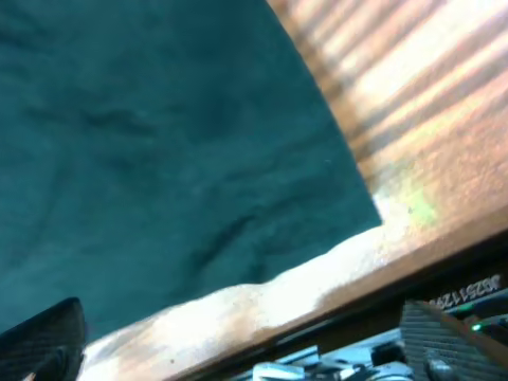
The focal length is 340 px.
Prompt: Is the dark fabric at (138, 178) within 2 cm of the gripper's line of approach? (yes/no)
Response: No.

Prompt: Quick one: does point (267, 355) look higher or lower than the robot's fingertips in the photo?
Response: Lower.

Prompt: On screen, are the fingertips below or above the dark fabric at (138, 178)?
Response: Below.

